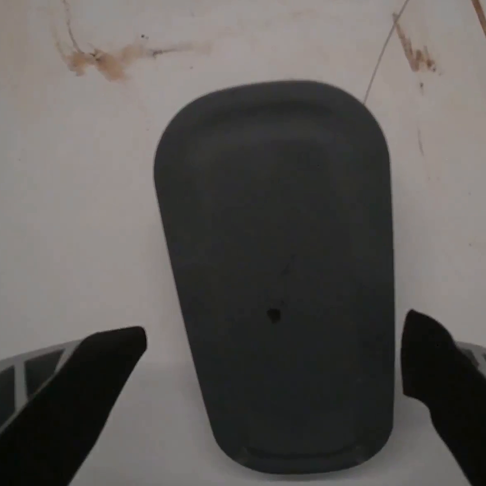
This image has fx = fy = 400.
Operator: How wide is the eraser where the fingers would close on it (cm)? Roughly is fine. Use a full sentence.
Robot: The eraser has a width of 6 centimeters.
